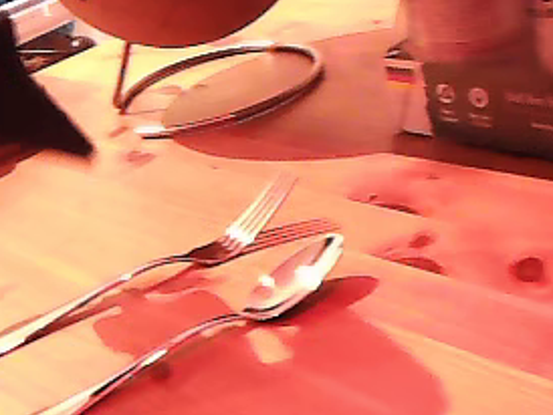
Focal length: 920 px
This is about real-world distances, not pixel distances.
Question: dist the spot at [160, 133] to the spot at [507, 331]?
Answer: 42.0 cm

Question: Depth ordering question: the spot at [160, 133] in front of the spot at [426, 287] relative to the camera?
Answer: no

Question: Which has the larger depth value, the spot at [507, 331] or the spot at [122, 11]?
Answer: the spot at [122, 11]

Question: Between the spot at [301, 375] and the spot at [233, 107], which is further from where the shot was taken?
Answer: the spot at [233, 107]

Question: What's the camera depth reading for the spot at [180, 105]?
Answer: 82.0 cm

